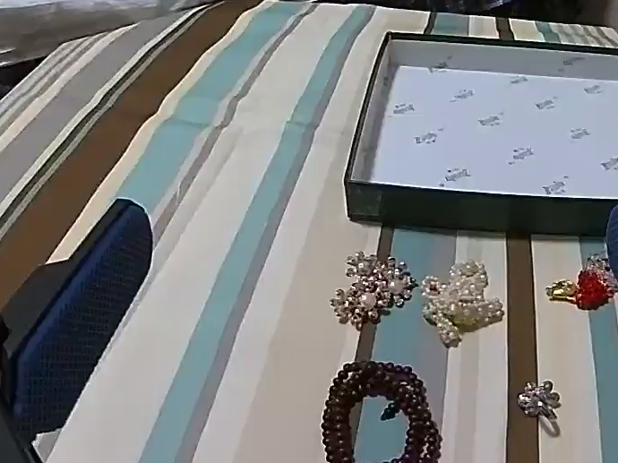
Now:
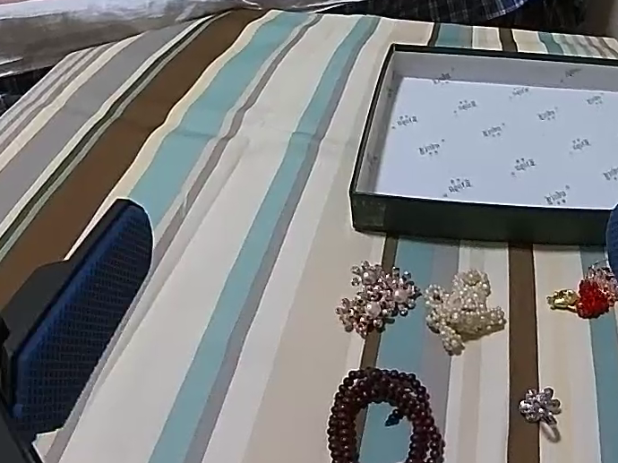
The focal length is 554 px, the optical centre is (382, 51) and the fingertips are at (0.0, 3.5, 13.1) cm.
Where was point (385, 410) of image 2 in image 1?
[381, 403]
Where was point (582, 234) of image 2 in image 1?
[581, 224]
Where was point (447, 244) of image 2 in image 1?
[444, 233]
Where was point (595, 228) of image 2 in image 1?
[594, 219]
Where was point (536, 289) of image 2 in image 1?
[534, 280]
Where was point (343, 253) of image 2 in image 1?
[338, 243]
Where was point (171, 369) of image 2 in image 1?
[162, 363]
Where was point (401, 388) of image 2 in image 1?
[397, 381]
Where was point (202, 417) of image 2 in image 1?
[194, 412]
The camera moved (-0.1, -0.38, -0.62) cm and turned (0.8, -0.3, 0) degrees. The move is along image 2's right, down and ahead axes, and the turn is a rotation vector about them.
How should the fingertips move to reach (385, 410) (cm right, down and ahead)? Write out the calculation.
Match in image 1: (381, 403)
Lens distortion: too large to triangulate
Estimated depth: about 24.5 cm
Right of the camera: about 0.2 cm
Down from the camera: about 18.7 cm
Offset = (right, down, depth) - fingertips = (0.2, 18.7, 24.5) - (0.0, 3.5, 13.1) = (0.2, 15.2, 11.4) cm
Would the fingertips close on that exact spot? no
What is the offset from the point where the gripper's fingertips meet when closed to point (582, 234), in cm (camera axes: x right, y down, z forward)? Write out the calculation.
Match in image 1: (581, 224)
Lens distortion: too large to triangulate
Estimated depth: about 33.9 cm
Right of the camera: about 13.4 cm
Down from the camera: about 12.2 cm
Offset = (right, down, depth) - fingertips = (13.4, 12.2, 33.9) - (0.0, 3.5, 13.1) = (13.4, 8.7, 20.8) cm
Would the fingertips close on that exact spot? no
